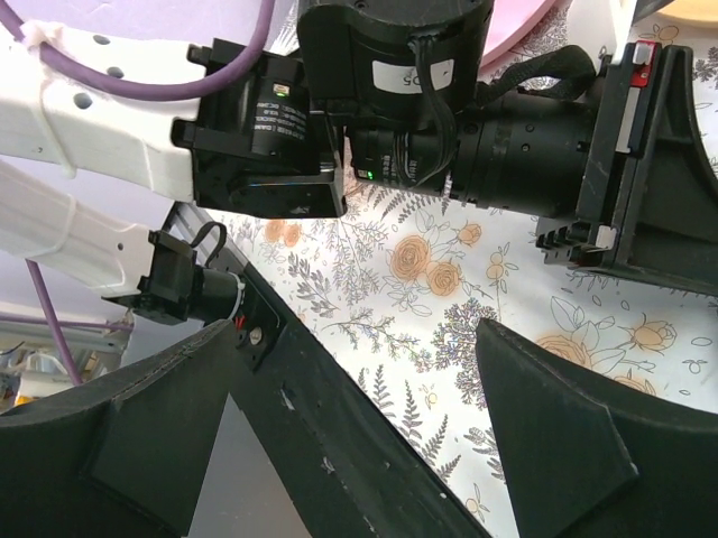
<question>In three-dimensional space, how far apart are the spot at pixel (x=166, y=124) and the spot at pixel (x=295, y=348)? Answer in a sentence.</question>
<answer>I'd say 0.289 m.</answer>
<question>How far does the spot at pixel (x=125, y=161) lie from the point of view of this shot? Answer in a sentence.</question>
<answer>I'd say 0.212 m.</answer>
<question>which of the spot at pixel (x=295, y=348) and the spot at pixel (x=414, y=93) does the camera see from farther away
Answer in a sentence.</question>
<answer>That's the spot at pixel (x=295, y=348).</answer>
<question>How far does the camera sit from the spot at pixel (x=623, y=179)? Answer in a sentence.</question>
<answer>I'd say 0.185 m.</answer>
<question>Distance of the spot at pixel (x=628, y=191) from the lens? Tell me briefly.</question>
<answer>Around 0.185 m.</answer>
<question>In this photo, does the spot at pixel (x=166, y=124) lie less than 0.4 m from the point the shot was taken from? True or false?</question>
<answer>True.</answer>
